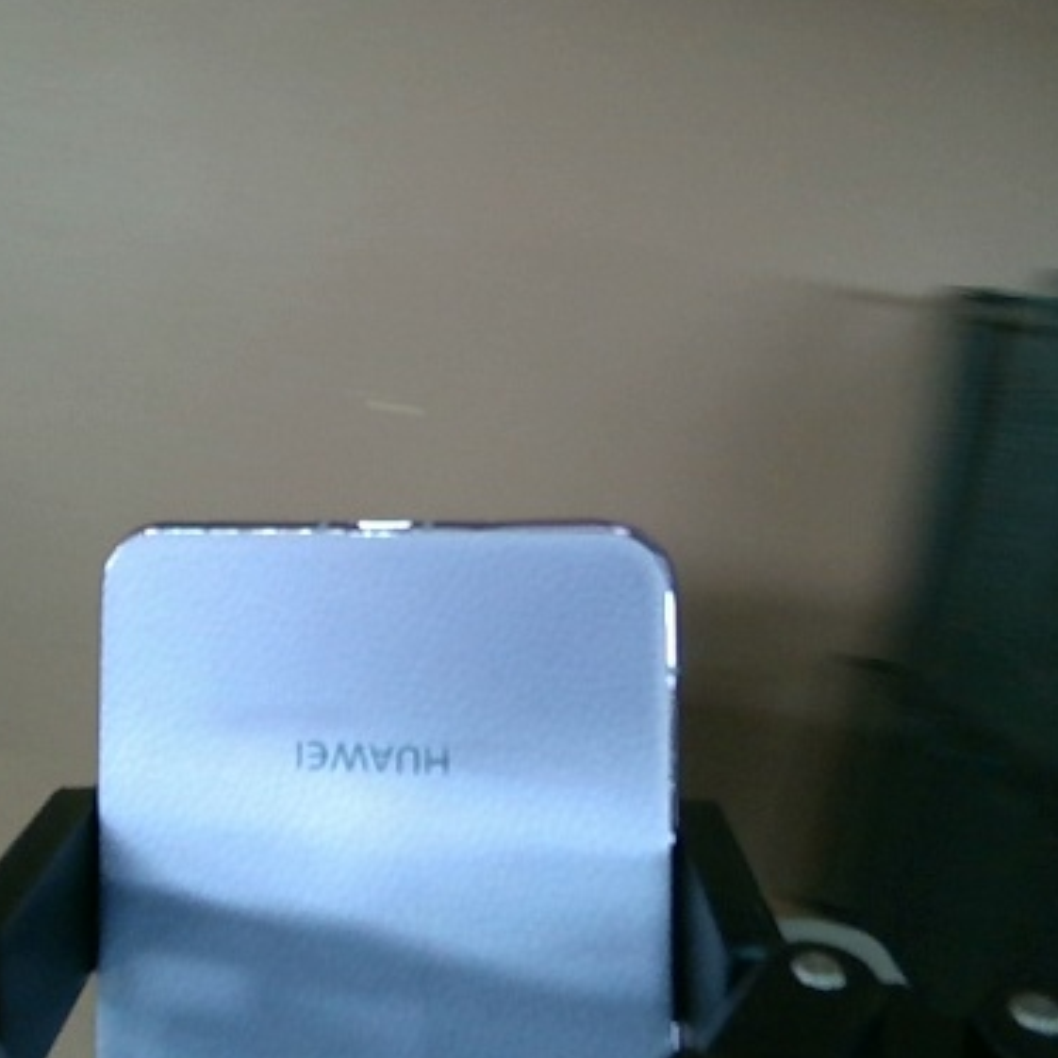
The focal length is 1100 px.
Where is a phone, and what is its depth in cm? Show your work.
Pixel: (388, 745)
Opposite edges: (100, 816), (674, 816)
Apparent span = 674 − 100 = 574 px
Real span ≈ 7.5 cm
Depth = focal length × real span ÷ apparent span = 1100 × 7.5 ÷ 574 = 14.4 cm
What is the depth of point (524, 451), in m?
0.38
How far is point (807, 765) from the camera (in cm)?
38.9
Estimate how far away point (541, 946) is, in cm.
14.0
